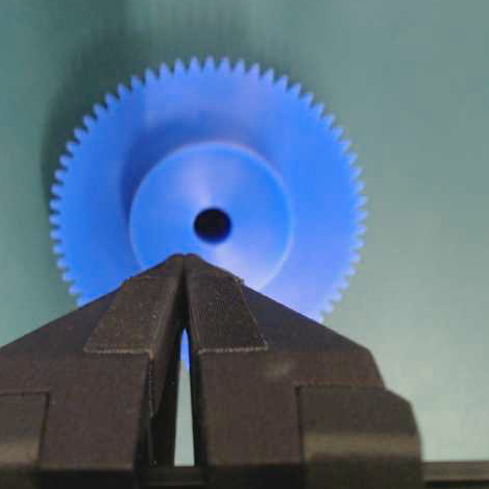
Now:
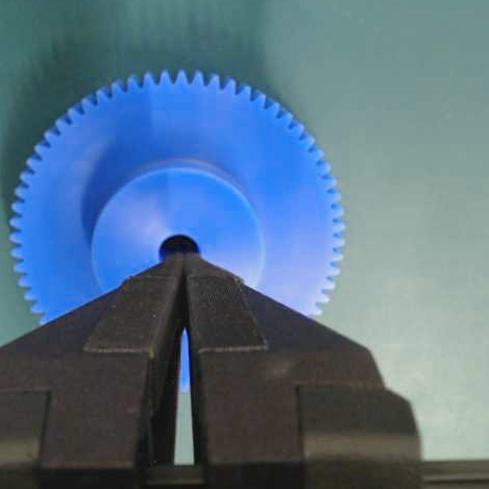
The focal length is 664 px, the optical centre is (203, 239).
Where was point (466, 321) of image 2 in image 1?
[475, 318]
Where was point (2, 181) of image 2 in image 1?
[39, 163]
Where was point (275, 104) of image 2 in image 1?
[305, 94]
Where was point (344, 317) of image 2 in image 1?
[360, 310]
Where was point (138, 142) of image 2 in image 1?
[176, 123]
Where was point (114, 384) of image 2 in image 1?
on the gripper
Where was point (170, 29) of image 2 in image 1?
[207, 26]
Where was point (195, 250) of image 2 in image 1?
[226, 229]
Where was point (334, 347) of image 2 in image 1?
on the gripper
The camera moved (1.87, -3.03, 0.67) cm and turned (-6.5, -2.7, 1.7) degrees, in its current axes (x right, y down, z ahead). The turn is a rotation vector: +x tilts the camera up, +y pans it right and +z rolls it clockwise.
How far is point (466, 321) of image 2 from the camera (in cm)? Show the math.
Match in image 1: (475, 318)
Lens distortion: small
Corrected for the turn = (475, 318) rotated by (6.5, 2.7, -1.7) degrees = (512, 234)
Disparity in y = 234 - 321 = -87 px
Pixels from centre = 234 - 239 = -5 px
Depth = (focal length × move down - pixels from centre × move ahead) / disparity = (664 × (-3.03) - (-5) × 0.67) / (-87) = (-2011.92 - (-3.35)) / (-87) = -2008.57 / (-87) = 23.1 cm
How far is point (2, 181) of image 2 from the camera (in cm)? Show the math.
Match in image 1: (39, 163)
Lens distortion: small
Corrected for the turn = (39, 163) rotated by (6.5, 2.7, -1.7) degrees = (66, 91)
Disparity in y = 91 - 181 = -90 px
Pixels from centre = 91 - 239 = -148 px
Depth = (focal length × move down - pixels from centre × move ahead) / disparity = (664 × (-3.03) - (-148) × 0.67) / (-90) = (-2011.92 - (-99.16)) / (-90) = -1912.76 / (-90) = 21.3 cm
